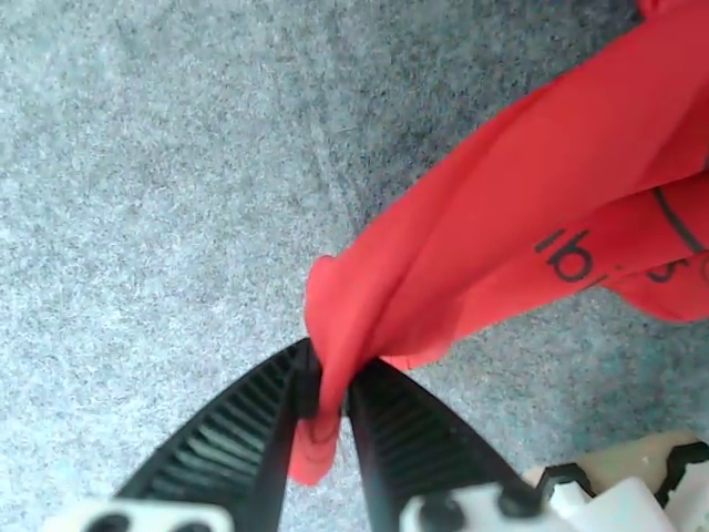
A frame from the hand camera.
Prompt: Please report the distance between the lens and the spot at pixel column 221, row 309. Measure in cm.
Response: 21.7cm or so.

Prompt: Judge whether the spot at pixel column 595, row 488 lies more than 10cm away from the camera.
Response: yes

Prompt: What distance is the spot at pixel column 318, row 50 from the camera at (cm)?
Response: That's 18.3cm.

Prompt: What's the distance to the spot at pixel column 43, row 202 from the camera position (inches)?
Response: Depth: 8.3in.

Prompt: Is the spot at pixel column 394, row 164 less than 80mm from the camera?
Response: no

